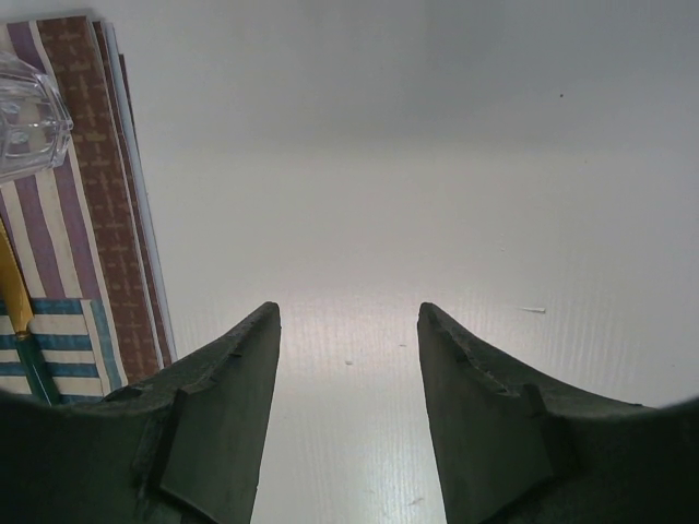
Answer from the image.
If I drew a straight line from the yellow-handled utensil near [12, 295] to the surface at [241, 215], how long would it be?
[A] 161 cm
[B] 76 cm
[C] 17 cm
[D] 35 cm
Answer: [C] 17 cm
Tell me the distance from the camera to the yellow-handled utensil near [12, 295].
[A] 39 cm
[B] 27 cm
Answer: [B] 27 cm
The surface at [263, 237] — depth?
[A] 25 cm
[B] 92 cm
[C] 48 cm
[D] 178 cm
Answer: [A] 25 cm
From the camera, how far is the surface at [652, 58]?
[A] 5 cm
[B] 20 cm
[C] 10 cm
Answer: [B] 20 cm
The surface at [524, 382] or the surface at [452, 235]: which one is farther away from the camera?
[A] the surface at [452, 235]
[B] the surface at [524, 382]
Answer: [A] the surface at [452, 235]
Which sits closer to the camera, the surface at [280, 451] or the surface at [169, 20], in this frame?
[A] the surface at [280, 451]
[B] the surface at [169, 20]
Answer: [B] the surface at [169, 20]
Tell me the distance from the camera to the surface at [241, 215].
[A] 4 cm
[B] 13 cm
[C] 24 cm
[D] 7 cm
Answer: [C] 24 cm
